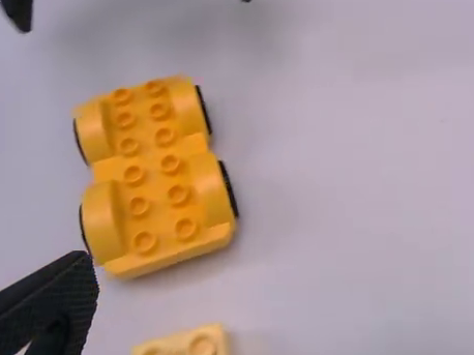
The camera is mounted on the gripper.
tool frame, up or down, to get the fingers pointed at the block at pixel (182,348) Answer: Down.
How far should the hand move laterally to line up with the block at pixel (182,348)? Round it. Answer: 4 cm left.
